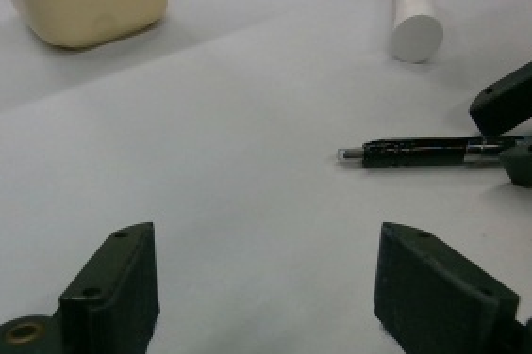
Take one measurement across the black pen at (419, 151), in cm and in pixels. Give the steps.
Physical span ≈ 7.3 cm
Opposite edges: (338, 154), (504, 149)
Span in the image = √((504 − 338)² + (154 − 149)²) = 166 px
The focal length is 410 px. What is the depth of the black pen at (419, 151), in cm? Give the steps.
Distance = focal length × physical span ÷ span in the image = 410 × 7.3 ÷ 166 = 18.0 cm
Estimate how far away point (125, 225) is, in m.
0.16
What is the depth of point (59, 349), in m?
0.06
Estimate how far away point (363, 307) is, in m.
0.14
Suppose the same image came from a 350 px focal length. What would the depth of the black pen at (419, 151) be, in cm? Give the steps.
Distance = focal length × physical span ÷ span in the image = 350 × 7.3 ÷ 166 = 15.4 cm
